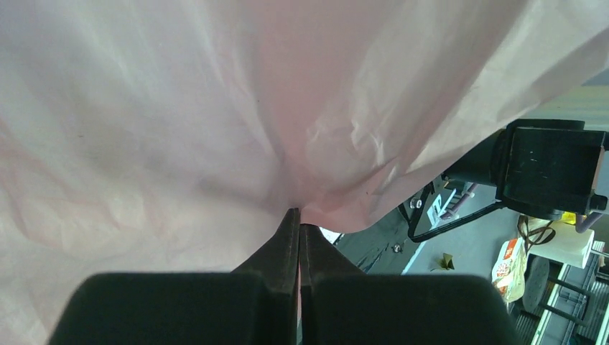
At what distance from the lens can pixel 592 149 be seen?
0.791ft

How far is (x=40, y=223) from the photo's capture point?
13.9cm

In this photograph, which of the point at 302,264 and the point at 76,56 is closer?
the point at 302,264

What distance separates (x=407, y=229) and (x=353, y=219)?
21.0 cm

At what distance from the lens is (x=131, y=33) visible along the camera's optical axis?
14.4 cm

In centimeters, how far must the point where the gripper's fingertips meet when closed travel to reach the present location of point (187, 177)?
7.5

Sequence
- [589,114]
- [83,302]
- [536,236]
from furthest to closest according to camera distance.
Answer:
[536,236], [589,114], [83,302]

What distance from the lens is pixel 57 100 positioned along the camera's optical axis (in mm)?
134

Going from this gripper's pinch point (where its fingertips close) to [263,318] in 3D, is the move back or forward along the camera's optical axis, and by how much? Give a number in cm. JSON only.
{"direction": "back", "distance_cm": 11.1}

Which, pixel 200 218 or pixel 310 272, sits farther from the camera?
pixel 200 218

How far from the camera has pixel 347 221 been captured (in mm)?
166

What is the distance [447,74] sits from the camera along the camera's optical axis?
0.526 feet

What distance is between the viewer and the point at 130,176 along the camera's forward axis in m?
0.160

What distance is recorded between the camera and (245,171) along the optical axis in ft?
0.649

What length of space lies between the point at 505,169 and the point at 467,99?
17.5 cm

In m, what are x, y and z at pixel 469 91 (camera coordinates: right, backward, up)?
(0.083, -0.156, 0.043)

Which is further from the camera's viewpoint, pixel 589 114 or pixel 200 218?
pixel 589 114

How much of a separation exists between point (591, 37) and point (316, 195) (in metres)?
0.157

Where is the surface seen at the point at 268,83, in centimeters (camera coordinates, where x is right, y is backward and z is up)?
(-2.3, -18.9, 5.6)

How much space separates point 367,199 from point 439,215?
0.267 meters

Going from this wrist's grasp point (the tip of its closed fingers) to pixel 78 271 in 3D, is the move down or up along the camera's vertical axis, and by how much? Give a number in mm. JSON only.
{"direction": "down", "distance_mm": 29}

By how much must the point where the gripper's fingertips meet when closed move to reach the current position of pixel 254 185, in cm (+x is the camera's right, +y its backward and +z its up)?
(-3.2, -5.6, 1.2)

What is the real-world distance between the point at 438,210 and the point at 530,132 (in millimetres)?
145

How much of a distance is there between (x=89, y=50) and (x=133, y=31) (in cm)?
2.1

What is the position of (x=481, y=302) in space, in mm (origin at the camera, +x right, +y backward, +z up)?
(18, -31, -13)

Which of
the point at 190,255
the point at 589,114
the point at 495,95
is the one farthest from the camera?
the point at 589,114

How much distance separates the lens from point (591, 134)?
0.793 feet
